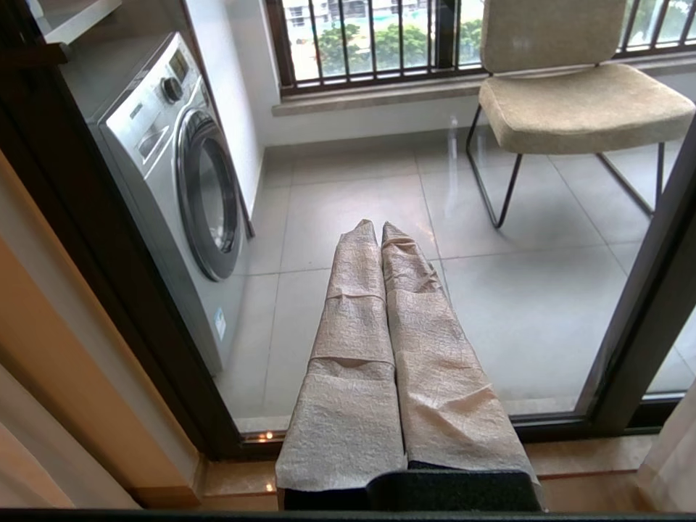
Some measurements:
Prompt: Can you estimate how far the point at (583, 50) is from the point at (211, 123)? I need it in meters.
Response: about 1.20 meters

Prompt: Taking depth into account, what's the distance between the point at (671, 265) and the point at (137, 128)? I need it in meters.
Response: about 0.96 meters

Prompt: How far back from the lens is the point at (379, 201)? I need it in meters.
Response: about 1.78 meters

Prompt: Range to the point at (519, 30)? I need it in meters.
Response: about 1.53 meters

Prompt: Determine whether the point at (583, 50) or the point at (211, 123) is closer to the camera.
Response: the point at (211, 123)

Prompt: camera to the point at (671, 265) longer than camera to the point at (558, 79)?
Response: no

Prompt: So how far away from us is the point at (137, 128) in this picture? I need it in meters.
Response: about 0.90 meters

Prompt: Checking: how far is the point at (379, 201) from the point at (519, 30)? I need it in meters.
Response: about 0.72 meters

